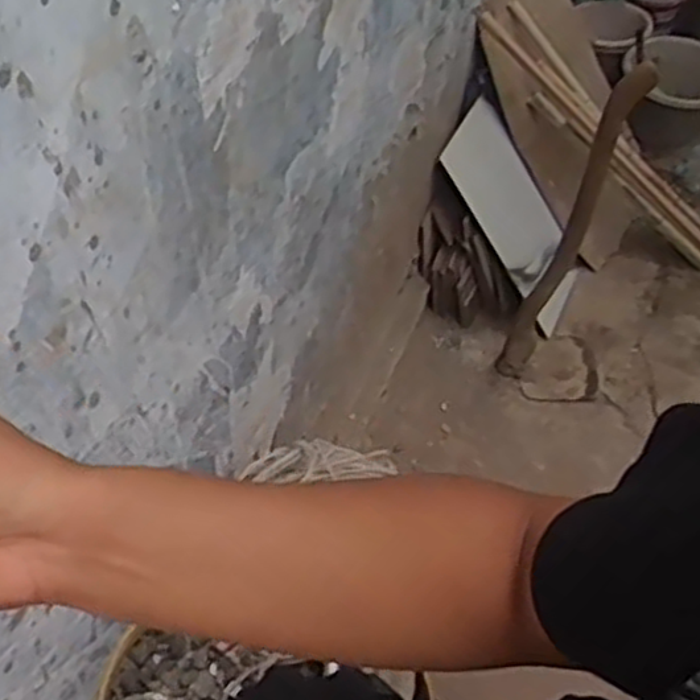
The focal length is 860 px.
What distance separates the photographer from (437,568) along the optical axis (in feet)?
1.31

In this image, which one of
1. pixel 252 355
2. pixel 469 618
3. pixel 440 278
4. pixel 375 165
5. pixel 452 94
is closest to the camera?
pixel 469 618

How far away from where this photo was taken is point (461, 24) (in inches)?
67.93

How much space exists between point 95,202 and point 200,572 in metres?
0.38

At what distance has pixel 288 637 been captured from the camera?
389 millimetres

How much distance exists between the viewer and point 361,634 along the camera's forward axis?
0.40m

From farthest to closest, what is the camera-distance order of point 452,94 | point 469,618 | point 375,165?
point 452,94, point 375,165, point 469,618

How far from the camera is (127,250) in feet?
2.38

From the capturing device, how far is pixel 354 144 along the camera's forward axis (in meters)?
1.24

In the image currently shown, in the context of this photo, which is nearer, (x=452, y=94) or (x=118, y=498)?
(x=118, y=498)

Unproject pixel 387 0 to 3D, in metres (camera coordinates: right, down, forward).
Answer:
(0.054, -0.502, 1.227)

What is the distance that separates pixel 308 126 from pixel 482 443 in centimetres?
105.1

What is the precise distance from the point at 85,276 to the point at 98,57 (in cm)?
16.8

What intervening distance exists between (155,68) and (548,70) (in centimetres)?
152.1

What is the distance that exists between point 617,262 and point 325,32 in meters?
1.46

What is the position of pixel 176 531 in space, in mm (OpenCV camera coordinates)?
(-75, 78, 372)

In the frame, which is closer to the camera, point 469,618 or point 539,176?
point 469,618

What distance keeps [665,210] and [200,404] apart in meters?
1.68

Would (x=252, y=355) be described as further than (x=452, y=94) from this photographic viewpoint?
No

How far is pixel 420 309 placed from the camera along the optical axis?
6.609 feet

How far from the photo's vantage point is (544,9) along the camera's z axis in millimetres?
2082

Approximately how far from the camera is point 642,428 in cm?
195.2

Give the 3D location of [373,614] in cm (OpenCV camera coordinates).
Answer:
(1.1, 12.1, 39.6)
